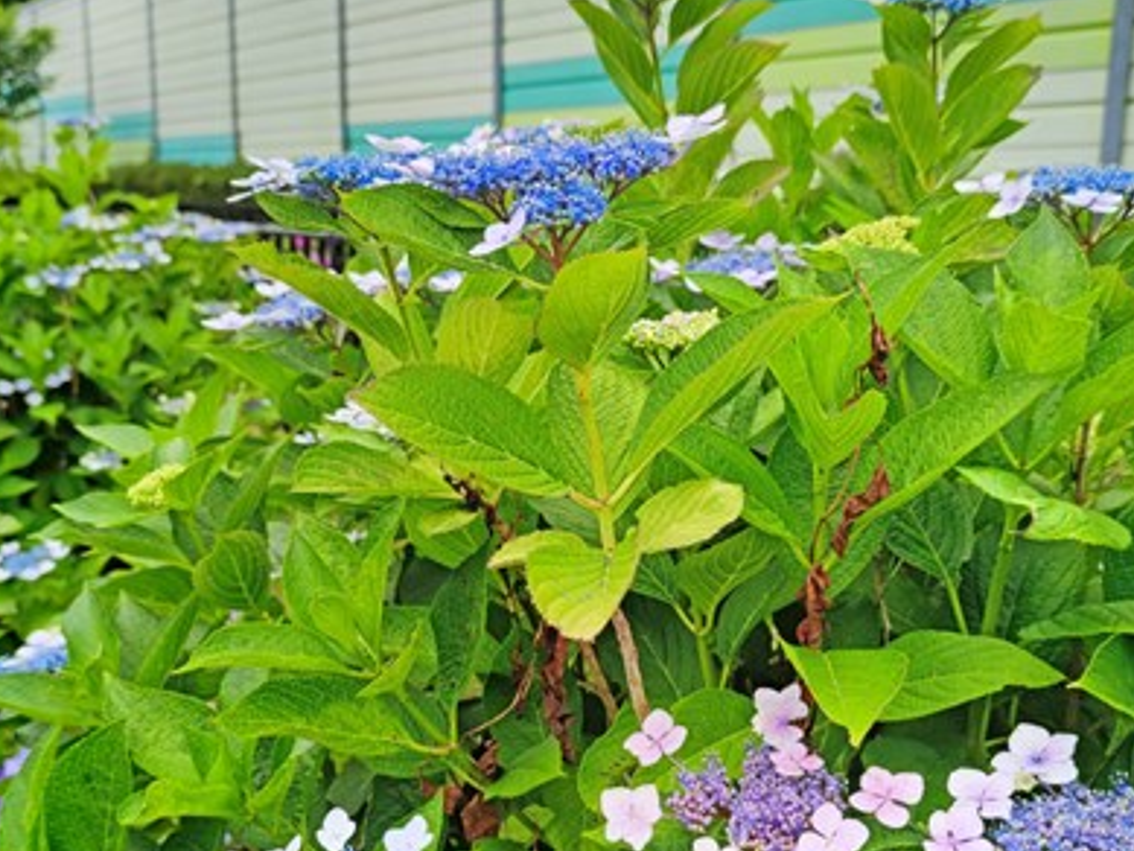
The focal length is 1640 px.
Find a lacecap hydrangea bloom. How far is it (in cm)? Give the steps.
Position in the image: (494, 173)
Endpoints: (237, 185), (686, 144)
Size in pixels = √((686 - 237)² + (185 - 144)²) = 451 px
True size ≈ 19.7 cm
Depth = focal length × true size / size in pixels = 1640 × 19.7 / 451 = 71.6 cm
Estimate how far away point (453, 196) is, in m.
0.724
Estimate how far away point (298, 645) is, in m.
0.706
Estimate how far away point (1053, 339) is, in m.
0.677
